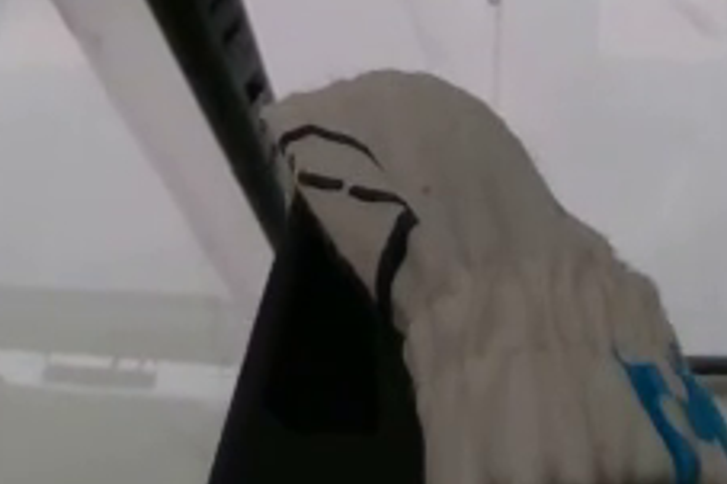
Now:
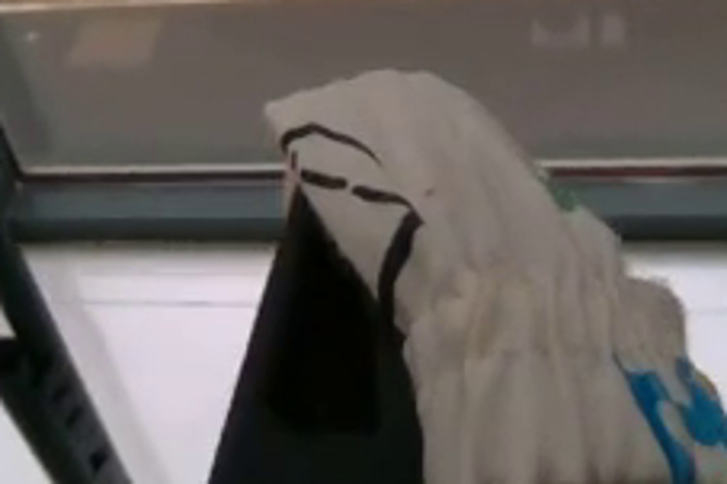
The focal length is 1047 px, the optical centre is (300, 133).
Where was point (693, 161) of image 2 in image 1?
out of view
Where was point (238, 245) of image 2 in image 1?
out of view
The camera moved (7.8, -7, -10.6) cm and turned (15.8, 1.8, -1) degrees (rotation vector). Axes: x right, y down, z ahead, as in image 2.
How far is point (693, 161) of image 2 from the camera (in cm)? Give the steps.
Match in image 1: out of view, so can't triangulate
Depth by eye: about 146.9 cm
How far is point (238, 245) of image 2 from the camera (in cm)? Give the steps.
Match in image 1: out of view, so can't triangulate
Depth by eye: about 157.2 cm
